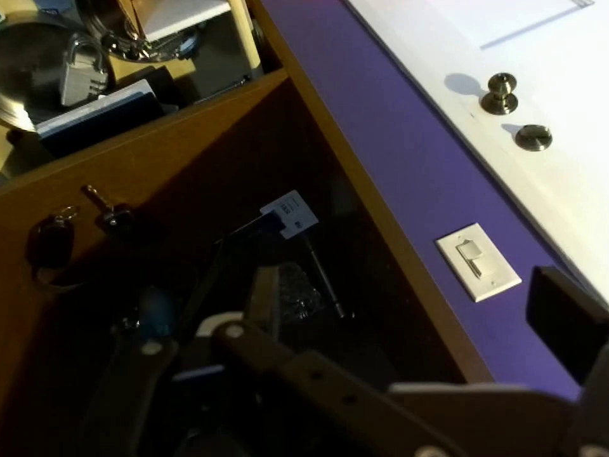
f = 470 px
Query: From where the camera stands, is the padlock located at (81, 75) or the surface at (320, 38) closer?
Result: The padlock located at (81, 75)
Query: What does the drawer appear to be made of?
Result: Wood
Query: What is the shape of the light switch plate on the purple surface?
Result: The light switch plate is rectangular.
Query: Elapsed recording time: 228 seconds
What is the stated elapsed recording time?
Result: 228 seconds
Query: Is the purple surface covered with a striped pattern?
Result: No, the purple surface is plain.
